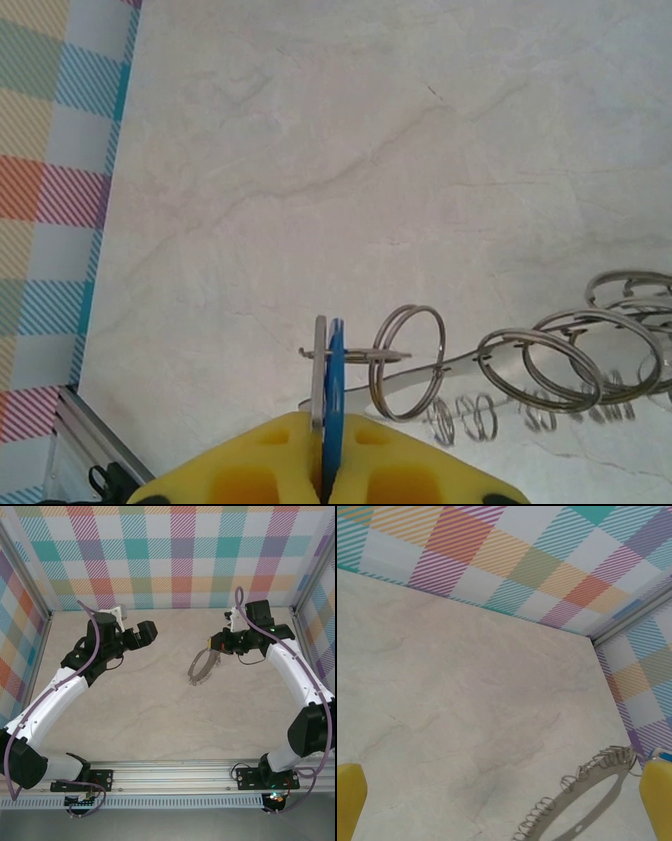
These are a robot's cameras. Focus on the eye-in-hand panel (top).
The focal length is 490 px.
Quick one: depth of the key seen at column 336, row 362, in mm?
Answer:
~72 mm
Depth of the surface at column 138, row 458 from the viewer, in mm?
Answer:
~596 mm
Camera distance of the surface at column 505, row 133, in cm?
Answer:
~33 cm
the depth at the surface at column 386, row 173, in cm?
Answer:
~38 cm
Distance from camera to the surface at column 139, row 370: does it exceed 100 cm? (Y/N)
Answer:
N
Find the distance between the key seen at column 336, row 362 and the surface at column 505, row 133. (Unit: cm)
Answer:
~29 cm
